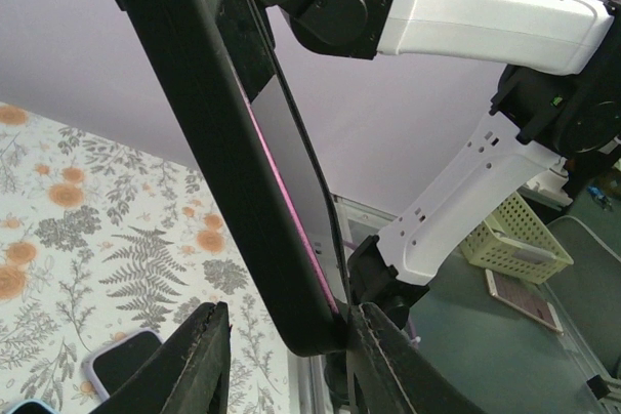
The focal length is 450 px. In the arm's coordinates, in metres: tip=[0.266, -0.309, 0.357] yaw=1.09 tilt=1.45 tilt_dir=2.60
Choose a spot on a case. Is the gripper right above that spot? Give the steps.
Case: pixel (213, 107)
Where the gripper would land: (289, 327)
Gap right in the image ≈ -0.031 m
Gap up in the image ≈ 0.016 m
Image right, in the arm's axes = (cos(yaw), sin(yaw)) = (cos(1.09), sin(1.09)) = (0.462, 0.887)
Image up, in the arm's axes = (-sin(yaw), cos(yaw)) = (-0.887, 0.462)
Move = gap right × image right + gap up × image up = -0.031 × (0.462, 0.887) + 0.016 × (-0.887, 0.462) = (-0.029, -0.020) m
New position = tip + move = (0.266, -0.309) + (-0.029, -0.020) = (0.237, -0.329) m
Distance to move = √((-0.029)² + (-0.020)²) = 0.035 m
Lined up (within 0.02 m)? 0.035 ≥ 0.02, so no
